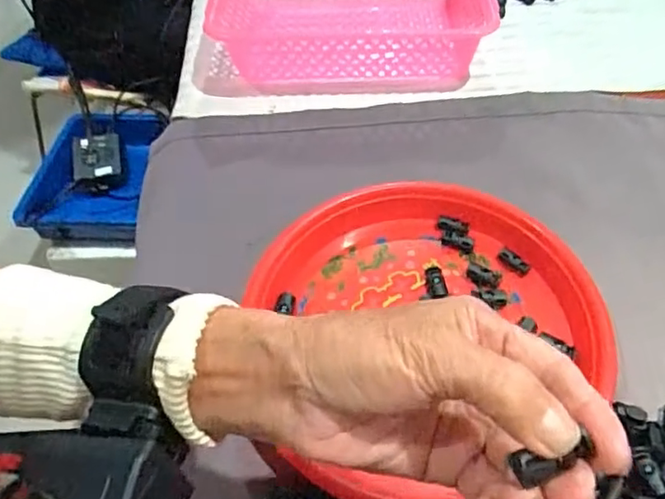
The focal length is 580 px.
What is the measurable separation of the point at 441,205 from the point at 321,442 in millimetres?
307

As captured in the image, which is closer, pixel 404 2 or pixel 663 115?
pixel 663 115

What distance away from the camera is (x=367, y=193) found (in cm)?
49.1

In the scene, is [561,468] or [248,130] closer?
[561,468]

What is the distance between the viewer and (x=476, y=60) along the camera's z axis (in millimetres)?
649

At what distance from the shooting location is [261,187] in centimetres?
59.0

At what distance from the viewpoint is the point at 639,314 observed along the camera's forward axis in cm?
47.4

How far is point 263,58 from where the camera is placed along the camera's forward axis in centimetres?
60.8

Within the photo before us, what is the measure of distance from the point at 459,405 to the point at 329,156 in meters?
0.368

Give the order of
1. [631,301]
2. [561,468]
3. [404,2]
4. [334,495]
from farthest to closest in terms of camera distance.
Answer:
[404,2] > [631,301] > [334,495] > [561,468]

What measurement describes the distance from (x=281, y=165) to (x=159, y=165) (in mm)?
123

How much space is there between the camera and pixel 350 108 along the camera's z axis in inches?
23.77

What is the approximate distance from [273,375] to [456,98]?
46.2cm

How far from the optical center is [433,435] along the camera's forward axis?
0.237 m

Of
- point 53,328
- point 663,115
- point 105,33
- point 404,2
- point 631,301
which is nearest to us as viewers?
point 53,328

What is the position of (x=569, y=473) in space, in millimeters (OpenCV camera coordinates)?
(78, 72, 195)

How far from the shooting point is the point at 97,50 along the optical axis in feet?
3.317

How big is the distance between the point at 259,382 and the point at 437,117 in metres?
0.422

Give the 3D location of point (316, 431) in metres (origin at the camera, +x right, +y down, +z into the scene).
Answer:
(-0.005, 0.066, 0.226)

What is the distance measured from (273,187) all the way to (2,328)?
33.8cm

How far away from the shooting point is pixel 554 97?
0.590 metres

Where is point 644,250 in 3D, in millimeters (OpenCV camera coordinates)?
(272, 0, 490)

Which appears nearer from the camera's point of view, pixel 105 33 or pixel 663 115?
pixel 663 115
